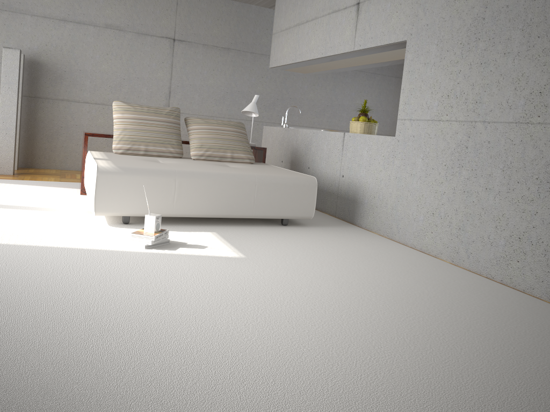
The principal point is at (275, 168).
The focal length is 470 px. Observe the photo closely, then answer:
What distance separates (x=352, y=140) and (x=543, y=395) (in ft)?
12.3

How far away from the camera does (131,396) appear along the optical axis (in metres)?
1.62

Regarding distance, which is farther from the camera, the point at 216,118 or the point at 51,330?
the point at 216,118

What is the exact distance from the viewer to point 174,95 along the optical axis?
26.6 feet

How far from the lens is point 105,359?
186cm

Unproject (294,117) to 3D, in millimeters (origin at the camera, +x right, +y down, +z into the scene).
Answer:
(364, -961, 9059)

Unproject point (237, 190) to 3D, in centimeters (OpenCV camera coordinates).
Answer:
(-36, 21, 448)

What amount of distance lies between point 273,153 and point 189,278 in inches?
183

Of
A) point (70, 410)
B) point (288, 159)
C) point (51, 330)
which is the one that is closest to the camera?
point (70, 410)

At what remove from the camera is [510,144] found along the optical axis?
11.5ft

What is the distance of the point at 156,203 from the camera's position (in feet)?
13.8

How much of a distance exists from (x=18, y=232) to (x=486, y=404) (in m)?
3.28

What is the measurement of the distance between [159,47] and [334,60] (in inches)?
126

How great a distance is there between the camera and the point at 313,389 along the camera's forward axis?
5.86ft

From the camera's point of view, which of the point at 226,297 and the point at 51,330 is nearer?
the point at 51,330

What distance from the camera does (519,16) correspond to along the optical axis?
3.50m

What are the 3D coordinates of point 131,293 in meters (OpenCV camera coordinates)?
(-0.78, 0.68, 2.57)

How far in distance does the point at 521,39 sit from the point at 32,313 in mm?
3580

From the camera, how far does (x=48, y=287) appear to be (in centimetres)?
254

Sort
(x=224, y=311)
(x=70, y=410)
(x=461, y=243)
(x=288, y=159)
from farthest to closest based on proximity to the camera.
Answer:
(x=288, y=159) → (x=461, y=243) → (x=224, y=311) → (x=70, y=410)

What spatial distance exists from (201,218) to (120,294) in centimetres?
227

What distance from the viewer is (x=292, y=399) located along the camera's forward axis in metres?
1.70

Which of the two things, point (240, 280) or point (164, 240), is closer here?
point (240, 280)
